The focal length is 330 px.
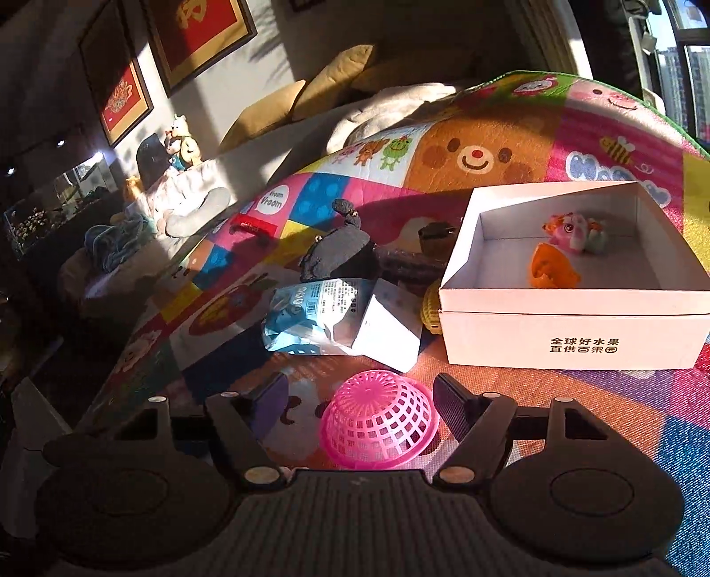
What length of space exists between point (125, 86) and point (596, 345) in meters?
2.492

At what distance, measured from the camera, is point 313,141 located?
3.561 feet

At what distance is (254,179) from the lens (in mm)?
1325

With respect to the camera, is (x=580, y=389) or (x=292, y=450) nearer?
(x=580, y=389)

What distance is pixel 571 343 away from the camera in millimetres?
179

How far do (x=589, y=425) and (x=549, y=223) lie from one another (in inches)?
11.64

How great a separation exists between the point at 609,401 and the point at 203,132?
1.951 m

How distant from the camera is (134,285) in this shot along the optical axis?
1082 millimetres

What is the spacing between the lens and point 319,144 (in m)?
1.066

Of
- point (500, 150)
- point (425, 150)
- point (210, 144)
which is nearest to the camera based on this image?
point (500, 150)

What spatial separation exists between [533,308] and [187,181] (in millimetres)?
1719

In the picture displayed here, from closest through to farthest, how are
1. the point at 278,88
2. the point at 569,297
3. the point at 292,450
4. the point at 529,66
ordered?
the point at 569,297, the point at 292,450, the point at 529,66, the point at 278,88

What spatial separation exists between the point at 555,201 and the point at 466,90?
0.581 m

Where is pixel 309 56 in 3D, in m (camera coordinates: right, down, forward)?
(-0.210, -1.039, 1.127)

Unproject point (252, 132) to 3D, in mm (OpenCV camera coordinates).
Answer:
(-451, -710, 1228)

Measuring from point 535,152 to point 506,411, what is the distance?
397mm

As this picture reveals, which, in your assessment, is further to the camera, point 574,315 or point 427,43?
point 427,43

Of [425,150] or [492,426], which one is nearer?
[492,426]

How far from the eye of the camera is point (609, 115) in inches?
12.13

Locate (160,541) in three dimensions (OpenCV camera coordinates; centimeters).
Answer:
(-3.0, 3.7, 3.3)

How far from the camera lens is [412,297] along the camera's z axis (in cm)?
28.7

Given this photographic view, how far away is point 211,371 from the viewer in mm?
314

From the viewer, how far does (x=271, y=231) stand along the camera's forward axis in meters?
0.587
